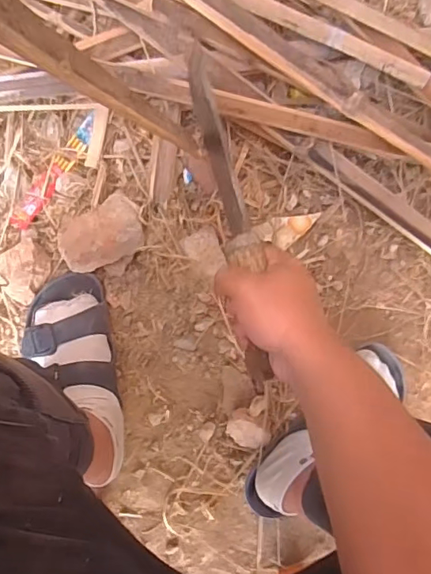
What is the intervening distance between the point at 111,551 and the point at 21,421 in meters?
0.12

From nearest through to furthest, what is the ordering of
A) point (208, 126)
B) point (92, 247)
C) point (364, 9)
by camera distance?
point (208, 126), point (92, 247), point (364, 9)

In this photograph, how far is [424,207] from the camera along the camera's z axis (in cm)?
73.5

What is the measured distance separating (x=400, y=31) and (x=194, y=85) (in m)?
0.32

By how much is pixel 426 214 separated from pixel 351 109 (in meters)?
0.19

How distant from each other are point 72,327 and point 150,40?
1.184 feet

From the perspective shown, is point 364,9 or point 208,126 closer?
point 208,126

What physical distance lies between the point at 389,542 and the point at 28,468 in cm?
21.7

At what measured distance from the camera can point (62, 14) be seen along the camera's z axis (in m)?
0.66

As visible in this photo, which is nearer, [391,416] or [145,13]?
[391,416]

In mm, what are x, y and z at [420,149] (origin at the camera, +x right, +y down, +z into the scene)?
(244, -164, 666)

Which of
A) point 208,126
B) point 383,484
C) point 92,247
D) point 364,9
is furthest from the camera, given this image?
point 364,9

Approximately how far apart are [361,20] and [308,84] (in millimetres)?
115

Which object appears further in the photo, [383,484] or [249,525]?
[249,525]

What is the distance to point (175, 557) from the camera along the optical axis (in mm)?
688

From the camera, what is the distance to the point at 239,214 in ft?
1.55

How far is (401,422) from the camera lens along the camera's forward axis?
1.091 feet

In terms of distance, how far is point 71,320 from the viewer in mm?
637

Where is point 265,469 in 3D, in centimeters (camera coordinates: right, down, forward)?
(6.2, 23.8, 66.7)

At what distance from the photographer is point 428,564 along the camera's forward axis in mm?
290

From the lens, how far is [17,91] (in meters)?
0.62

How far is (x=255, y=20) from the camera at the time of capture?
638 mm

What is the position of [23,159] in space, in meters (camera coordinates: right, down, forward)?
(-0.248, -0.162, 0.656)
